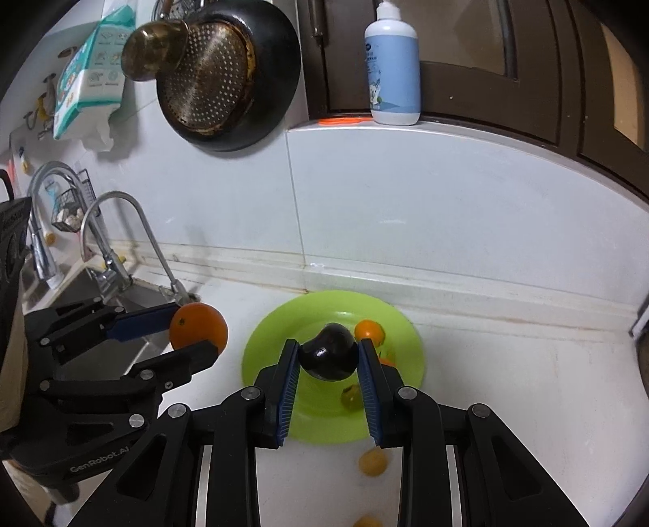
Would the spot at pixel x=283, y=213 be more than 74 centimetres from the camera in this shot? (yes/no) No
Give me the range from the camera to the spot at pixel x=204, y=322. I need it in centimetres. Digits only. 13.8
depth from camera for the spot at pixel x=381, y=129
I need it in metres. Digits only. 0.228
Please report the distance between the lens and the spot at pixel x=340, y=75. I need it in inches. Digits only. 9.6
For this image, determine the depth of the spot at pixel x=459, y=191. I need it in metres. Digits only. 0.243
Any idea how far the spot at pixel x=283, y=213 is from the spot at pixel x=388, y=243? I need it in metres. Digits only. 0.149
